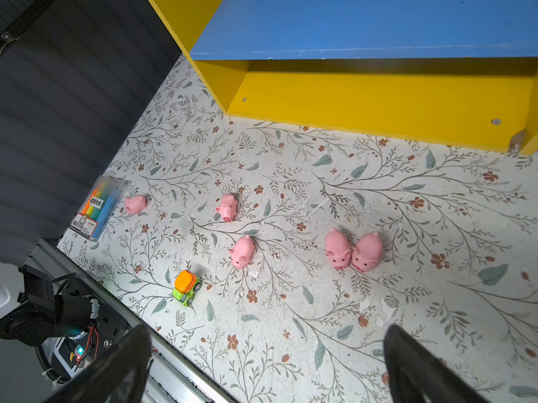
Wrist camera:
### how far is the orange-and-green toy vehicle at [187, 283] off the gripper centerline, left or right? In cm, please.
11.9 to the left

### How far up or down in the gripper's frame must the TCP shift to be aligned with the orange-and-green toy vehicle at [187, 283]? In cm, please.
17.7 down

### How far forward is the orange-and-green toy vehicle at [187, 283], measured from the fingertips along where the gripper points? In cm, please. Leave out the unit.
20.9

